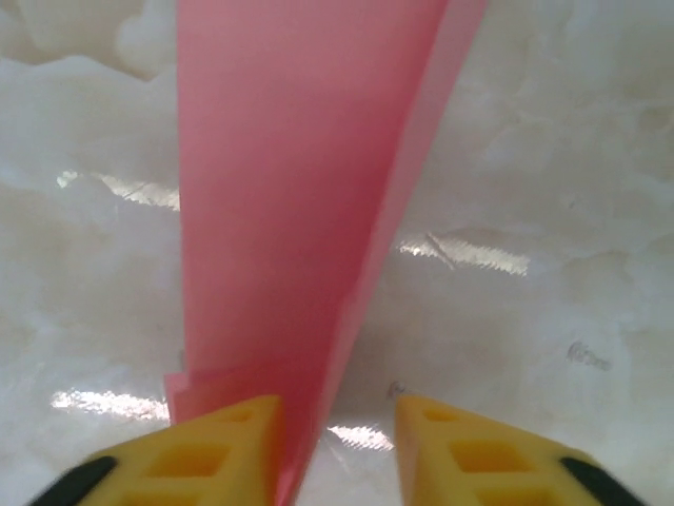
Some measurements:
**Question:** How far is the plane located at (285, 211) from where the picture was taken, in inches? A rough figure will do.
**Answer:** 4 in

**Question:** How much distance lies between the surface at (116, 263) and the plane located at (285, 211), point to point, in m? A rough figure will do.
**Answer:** 0.04 m

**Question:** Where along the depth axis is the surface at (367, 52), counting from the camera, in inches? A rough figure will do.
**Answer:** 4 in

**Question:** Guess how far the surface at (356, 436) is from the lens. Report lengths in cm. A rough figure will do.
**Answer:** 11 cm

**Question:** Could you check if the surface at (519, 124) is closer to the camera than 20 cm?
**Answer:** yep

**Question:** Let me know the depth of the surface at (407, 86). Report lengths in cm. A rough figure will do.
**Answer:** 10 cm

